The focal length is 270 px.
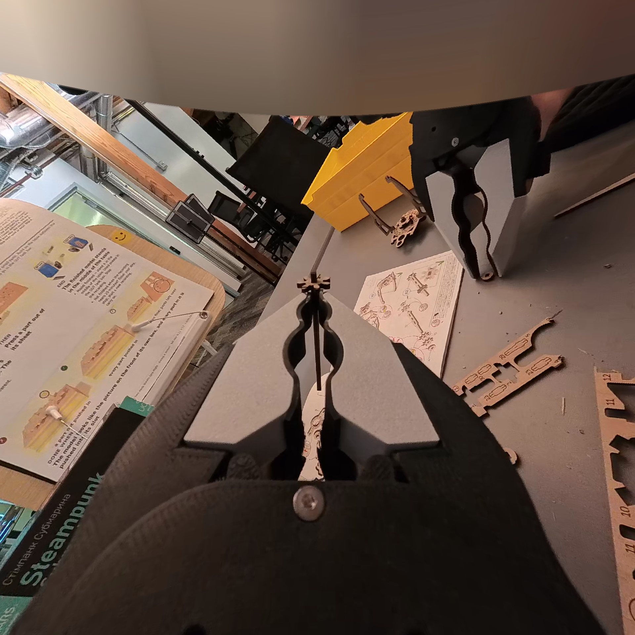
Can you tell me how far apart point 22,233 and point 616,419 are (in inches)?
24.51

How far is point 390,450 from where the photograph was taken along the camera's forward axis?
63 millimetres

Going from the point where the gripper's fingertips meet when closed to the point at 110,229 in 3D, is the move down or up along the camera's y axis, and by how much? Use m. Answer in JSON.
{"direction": "up", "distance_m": 0.122}

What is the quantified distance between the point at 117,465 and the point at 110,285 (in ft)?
1.355

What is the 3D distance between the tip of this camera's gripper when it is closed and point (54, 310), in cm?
39.1

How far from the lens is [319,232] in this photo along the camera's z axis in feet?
2.267

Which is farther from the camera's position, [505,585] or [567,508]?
[567,508]

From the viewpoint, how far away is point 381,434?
66 millimetres

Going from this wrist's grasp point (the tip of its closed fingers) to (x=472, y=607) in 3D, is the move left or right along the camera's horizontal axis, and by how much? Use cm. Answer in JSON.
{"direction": "right", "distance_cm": 2.3}

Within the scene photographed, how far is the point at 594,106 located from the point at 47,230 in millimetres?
645

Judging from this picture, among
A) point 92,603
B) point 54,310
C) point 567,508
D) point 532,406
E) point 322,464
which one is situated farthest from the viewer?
point 54,310

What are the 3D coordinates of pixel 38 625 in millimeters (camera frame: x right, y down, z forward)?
(-42, 47, 40)

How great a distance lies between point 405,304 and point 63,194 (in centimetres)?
450.4

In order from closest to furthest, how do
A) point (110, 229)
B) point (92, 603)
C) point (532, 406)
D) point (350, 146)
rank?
1. point (92, 603)
2. point (532, 406)
3. point (110, 229)
4. point (350, 146)

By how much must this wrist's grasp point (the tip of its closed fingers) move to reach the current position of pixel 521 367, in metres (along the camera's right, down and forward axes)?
(0.138, 0.048, 0.027)

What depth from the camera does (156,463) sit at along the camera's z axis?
0.198 feet

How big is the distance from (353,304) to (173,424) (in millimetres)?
327

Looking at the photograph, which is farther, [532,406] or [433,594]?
[532,406]

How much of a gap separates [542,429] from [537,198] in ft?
0.708

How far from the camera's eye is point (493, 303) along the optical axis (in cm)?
22.4

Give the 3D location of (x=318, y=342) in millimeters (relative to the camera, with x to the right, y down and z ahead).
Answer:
(1, 16, 166)

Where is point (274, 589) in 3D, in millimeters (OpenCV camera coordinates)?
(-7, 41, 40)

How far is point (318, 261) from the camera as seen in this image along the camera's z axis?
57.5 centimetres

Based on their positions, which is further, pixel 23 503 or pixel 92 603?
pixel 23 503

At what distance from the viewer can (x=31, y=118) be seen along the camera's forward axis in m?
2.296

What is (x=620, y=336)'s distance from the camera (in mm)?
155

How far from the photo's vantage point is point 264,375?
8.3cm
